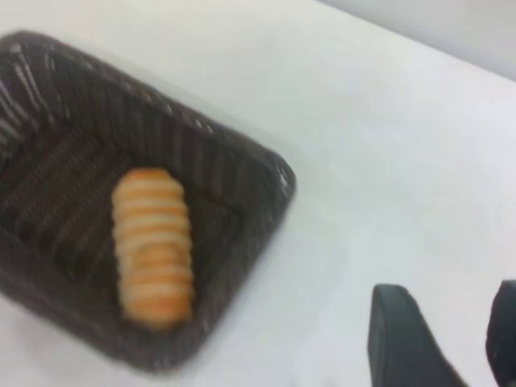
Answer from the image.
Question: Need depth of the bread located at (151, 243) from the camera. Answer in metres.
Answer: Around 0.395 m.

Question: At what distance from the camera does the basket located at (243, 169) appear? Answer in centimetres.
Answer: It's 41.2 cm away.

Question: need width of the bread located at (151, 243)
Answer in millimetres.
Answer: 63 mm, roughly.

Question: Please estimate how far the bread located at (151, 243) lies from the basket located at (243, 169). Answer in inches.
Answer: 3.8 in

